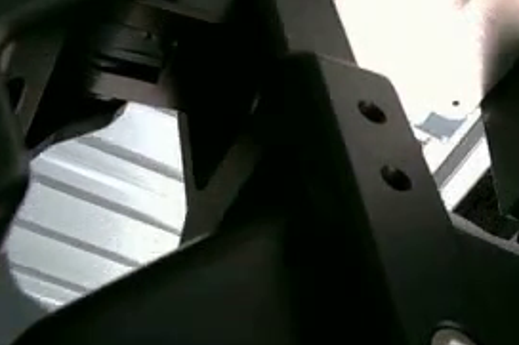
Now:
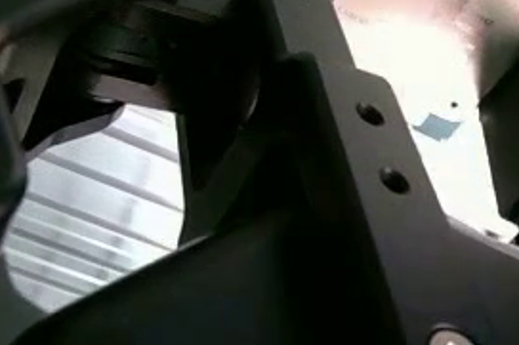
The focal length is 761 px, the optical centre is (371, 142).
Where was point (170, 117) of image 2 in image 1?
out of view
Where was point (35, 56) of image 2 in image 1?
on the gripper
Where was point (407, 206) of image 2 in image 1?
on the gripper
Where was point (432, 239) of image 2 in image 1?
on the gripper
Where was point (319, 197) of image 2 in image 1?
on the gripper
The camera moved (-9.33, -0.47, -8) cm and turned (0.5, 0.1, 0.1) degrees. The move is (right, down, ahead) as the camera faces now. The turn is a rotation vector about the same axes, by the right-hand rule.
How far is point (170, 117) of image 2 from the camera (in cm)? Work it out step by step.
Same point in image 1: out of view, so can't triangulate
Depth ≈ 45.0 cm
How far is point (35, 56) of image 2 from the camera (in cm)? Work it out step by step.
Same point in image 1: it moves with the camera, so can't triangulate
Depth ≈ 8.9 cm
